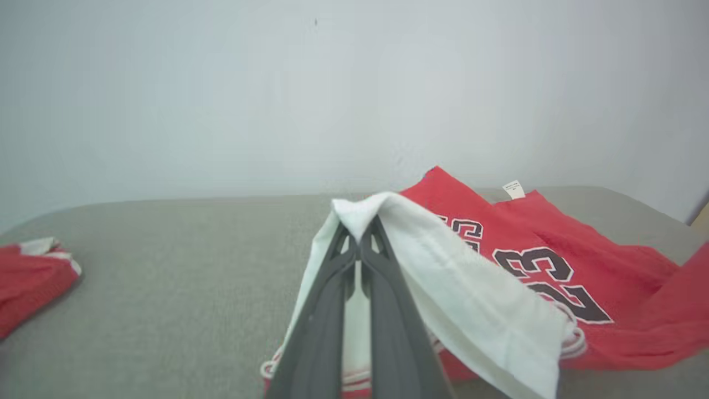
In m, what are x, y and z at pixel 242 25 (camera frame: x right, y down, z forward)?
(-0.193, -0.319, 0.441)

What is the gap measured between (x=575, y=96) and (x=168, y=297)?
33.96 inches

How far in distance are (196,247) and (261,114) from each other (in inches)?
13.50

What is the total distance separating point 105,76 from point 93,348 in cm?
49.3

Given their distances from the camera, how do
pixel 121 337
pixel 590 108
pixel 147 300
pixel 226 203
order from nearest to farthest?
pixel 121 337, pixel 147 300, pixel 226 203, pixel 590 108

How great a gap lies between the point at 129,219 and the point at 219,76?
312 mm

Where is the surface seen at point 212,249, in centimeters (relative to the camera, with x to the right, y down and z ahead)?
(-14.0, 3.7, 25.8)

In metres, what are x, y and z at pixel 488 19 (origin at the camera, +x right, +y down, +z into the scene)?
(0.258, -0.376, 0.505)

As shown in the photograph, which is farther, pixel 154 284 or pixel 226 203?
pixel 226 203

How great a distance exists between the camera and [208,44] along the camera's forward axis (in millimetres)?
445

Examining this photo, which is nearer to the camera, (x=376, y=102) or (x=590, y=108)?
(x=376, y=102)

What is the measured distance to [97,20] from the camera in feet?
1.30

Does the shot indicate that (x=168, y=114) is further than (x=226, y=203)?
Yes

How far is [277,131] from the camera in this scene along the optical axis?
53.6 cm

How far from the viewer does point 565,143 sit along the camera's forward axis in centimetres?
67.7

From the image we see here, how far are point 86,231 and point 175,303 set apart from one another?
0.540ft

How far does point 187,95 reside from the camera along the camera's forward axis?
0.47 metres

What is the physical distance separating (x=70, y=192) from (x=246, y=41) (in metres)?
0.46

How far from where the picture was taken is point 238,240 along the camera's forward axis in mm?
276

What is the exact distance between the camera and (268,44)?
46.2 cm

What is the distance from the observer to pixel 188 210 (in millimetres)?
317

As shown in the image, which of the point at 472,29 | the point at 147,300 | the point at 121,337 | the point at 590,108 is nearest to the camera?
the point at 121,337

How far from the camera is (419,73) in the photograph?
534mm
